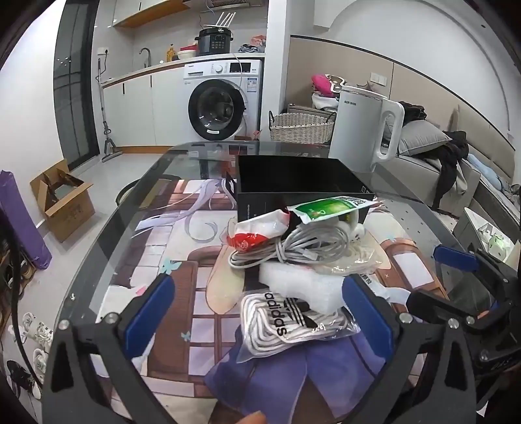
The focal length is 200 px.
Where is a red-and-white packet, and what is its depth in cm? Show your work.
Location: (254, 231)
Opposite edges: (227, 241), (289, 221)
Size in the image = √((289 - 227)² + (241 - 221)²) = 65 px
Real size ≈ 6.4 cm
Depth = focal length × real size / size in the image = 200 × 6.4 / 65 = 19.7 cm
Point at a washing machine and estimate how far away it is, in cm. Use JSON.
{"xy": [223, 92], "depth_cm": 120.4}
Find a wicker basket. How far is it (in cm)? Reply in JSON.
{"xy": [306, 128], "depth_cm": 111.3}
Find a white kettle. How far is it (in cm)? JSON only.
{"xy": [362, 112], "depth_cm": 40.0}
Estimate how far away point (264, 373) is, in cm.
12.9
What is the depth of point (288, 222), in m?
0.195
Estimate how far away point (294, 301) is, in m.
0.168
